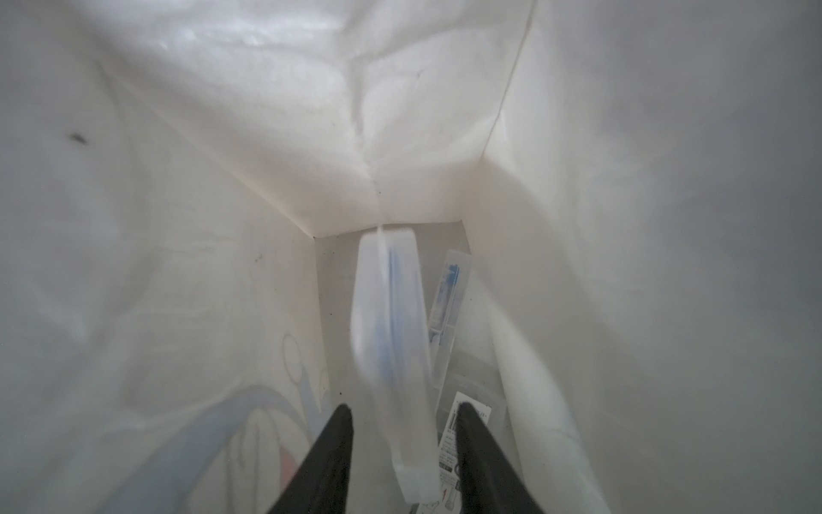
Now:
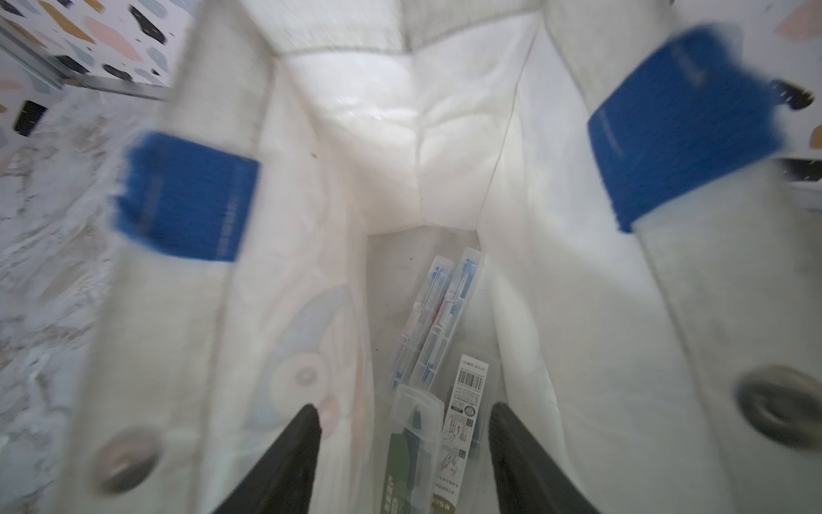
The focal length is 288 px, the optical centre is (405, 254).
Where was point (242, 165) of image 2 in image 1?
out of view
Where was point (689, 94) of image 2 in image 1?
out of view
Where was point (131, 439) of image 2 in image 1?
out of view
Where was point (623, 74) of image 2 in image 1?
out of view
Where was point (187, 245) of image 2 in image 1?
out of view
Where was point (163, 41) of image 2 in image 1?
out of view
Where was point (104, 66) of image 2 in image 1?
out of view
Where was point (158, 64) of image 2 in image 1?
out of view
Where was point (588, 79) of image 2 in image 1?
out of view
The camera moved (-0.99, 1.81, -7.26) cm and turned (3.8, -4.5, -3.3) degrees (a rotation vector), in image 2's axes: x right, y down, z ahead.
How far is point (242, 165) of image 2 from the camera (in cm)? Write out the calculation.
Match in image 1: out of view, so can't triangulate
Depth by eye: about 10.8 cm
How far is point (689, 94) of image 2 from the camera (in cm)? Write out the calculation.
Match in image 1: out of view, so can't triangulate
Depth by eye: about 7.1 cm
